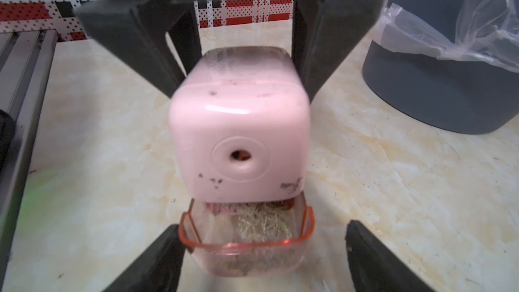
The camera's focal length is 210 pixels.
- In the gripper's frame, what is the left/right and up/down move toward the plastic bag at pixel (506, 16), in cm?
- right 18.9cm, then up 8.6cm
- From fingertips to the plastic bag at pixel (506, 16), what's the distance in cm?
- 23.8cm
